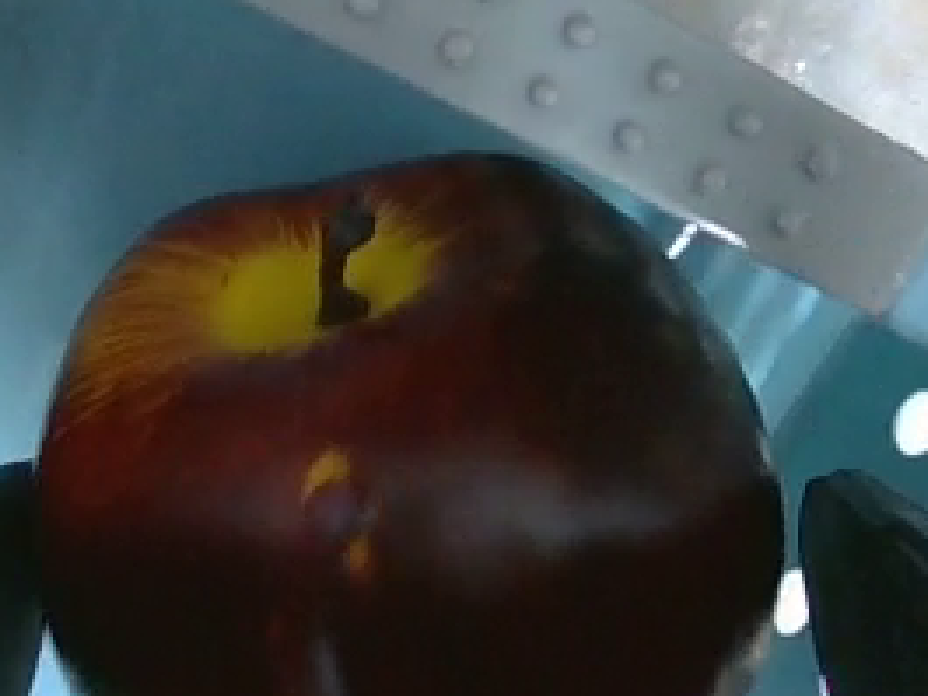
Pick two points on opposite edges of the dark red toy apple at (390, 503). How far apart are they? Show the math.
True span: about 6.9 cm
Opposite edges: (60, 383), (764, 640)
Span in the image = sqrt((764 - 60)^2 + (640 - 383)^2) = 749 px
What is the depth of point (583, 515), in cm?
11.1
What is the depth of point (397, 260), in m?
0.125
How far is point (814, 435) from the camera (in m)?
0.191
